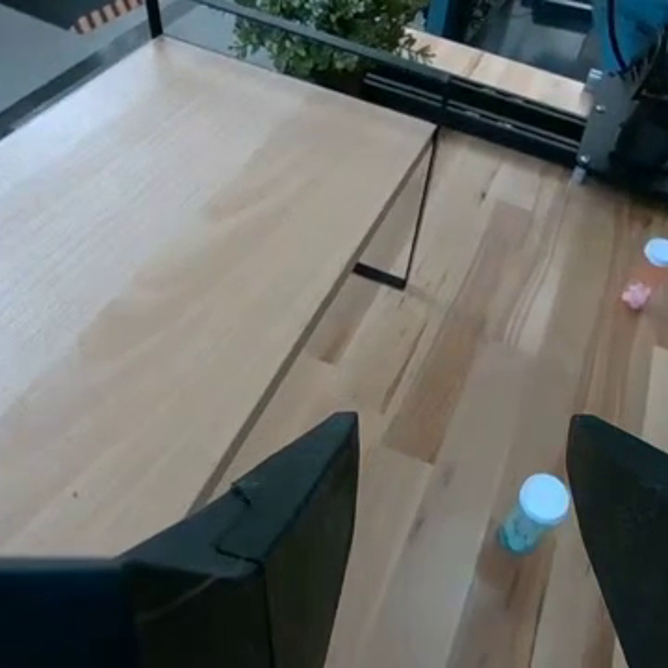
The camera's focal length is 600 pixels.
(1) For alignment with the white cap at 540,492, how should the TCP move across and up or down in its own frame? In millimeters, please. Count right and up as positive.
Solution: [55, -133]
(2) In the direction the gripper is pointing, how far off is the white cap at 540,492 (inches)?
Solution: 7.1
